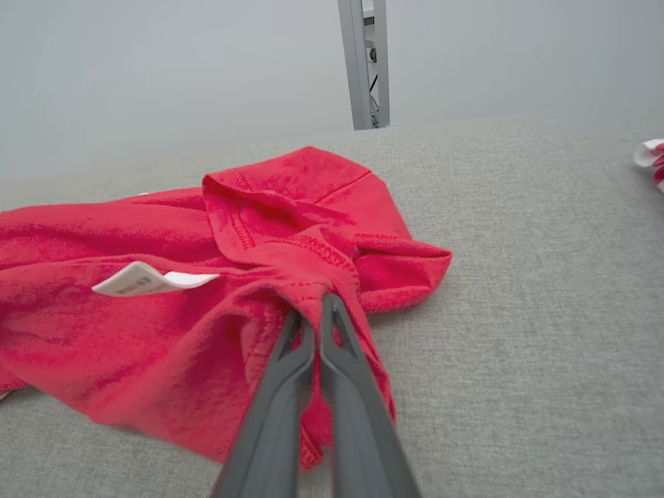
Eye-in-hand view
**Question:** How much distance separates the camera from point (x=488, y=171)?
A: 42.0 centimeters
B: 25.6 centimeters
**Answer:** B

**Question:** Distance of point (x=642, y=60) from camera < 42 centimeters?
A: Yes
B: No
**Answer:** B

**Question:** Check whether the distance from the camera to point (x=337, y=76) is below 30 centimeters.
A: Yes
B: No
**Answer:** B

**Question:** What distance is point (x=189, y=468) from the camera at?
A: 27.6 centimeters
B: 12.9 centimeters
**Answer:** B

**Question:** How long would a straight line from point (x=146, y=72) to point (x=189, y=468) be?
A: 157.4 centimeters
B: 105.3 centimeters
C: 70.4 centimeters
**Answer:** C

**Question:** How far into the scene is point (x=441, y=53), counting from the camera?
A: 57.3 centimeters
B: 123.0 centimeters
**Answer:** A

